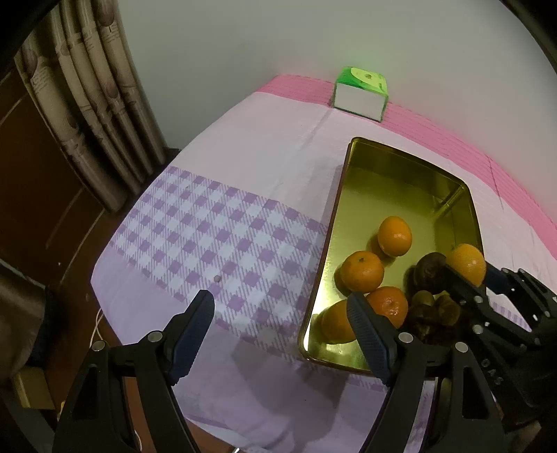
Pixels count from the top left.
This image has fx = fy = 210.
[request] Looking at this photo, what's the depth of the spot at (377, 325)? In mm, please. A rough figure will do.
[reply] 78
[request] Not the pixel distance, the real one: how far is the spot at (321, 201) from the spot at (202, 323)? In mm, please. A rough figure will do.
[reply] 180
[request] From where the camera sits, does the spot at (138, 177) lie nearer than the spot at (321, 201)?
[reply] No
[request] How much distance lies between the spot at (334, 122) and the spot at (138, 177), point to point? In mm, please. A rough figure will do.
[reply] 933
